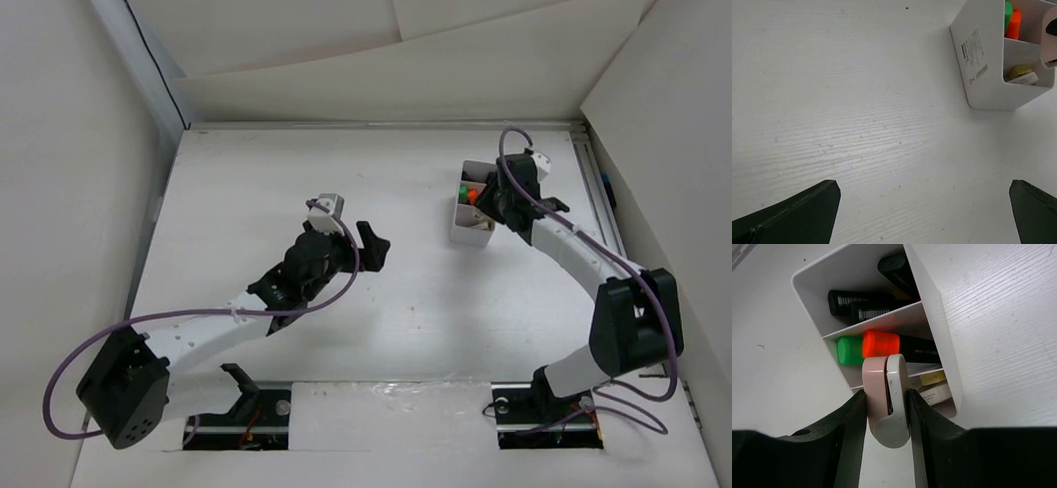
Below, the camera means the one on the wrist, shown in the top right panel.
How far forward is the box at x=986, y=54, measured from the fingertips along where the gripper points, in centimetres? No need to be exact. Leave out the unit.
24

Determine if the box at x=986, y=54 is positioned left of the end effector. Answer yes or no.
No

